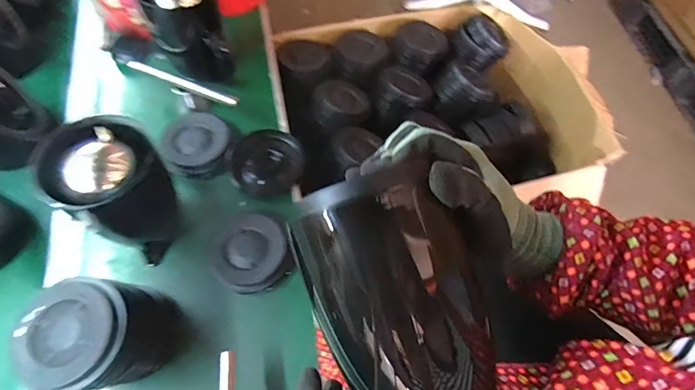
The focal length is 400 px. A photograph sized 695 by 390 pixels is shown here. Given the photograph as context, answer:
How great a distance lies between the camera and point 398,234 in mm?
280

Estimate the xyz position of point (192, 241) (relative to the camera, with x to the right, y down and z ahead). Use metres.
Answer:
(-0.235, 0.070, 0.608)

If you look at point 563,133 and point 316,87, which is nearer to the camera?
point 316,87

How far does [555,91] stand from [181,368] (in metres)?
0.896

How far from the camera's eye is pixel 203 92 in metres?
0.690

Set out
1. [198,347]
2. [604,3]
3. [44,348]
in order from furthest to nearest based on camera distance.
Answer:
[604,3] → [198,347] → [44,348]

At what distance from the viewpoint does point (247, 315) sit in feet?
1.854

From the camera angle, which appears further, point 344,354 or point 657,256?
point 657,256

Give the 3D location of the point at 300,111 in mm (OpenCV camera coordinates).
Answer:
(-90, -159, 763)

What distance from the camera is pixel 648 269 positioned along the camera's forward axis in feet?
1.019

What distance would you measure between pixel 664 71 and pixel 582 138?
4.727 ft

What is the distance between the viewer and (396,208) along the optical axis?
0.278 metres

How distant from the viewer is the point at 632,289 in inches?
12.25

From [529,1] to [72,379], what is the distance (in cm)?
249.4

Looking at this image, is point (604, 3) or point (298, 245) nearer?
point (298, 245)

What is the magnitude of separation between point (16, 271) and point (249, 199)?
39.1 cm

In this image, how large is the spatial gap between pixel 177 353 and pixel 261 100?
456mm

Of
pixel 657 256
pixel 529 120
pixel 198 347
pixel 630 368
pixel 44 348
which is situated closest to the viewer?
pixel 630 368

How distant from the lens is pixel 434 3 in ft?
6.568

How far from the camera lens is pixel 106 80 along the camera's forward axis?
785 millimetres

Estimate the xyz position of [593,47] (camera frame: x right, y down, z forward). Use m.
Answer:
(1.354, -0.814, 2.211)

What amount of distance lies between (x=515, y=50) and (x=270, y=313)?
0.798 meters

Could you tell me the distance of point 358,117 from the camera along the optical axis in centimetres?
80.2
